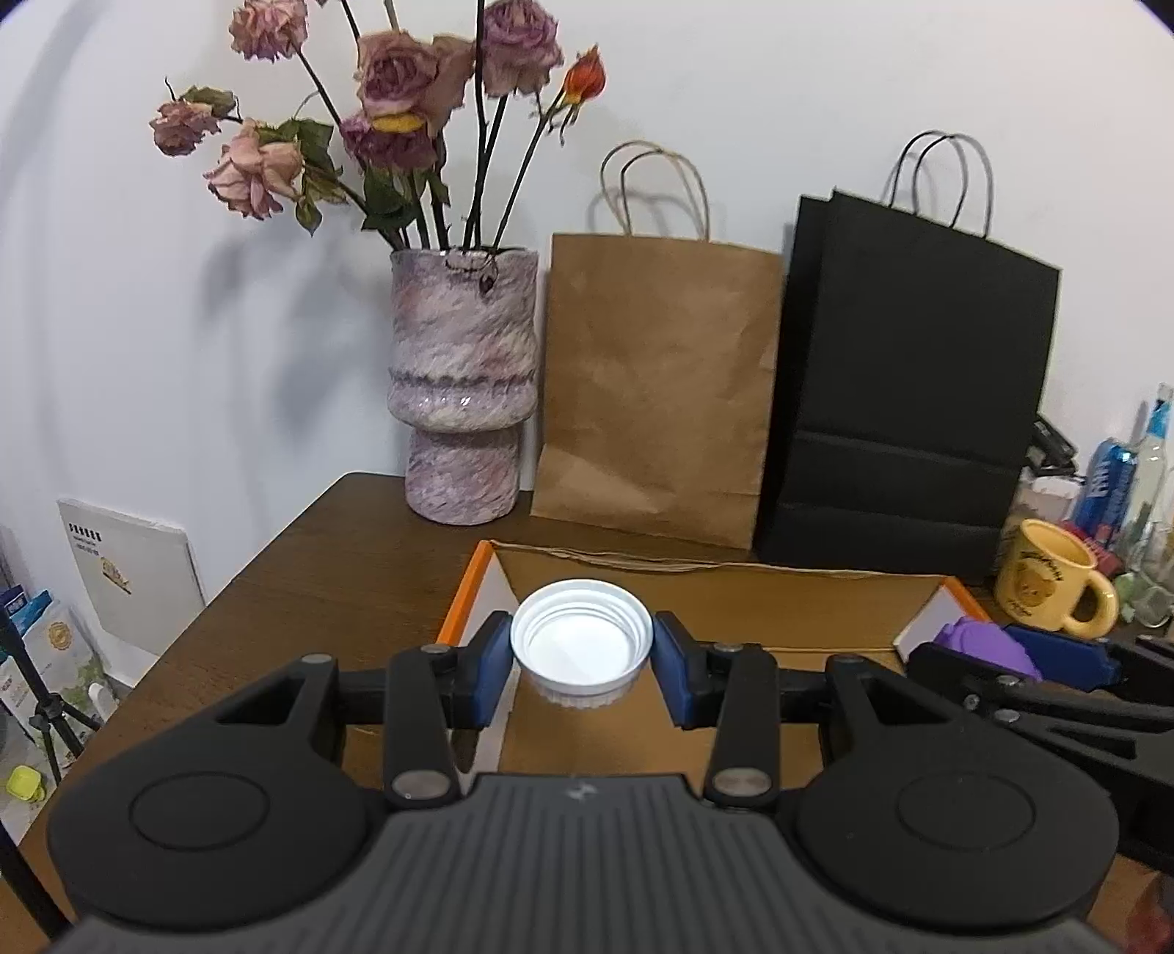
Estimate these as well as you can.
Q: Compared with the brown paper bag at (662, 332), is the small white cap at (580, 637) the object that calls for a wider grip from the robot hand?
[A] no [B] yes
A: [A] no
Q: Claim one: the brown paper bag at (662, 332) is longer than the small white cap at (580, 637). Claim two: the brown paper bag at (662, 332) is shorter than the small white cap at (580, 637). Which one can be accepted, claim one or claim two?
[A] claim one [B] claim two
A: [A] claim one
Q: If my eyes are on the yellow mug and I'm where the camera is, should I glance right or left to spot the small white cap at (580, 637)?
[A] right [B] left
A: [B] left
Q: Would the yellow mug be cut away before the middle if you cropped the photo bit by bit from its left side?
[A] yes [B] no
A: [B] no
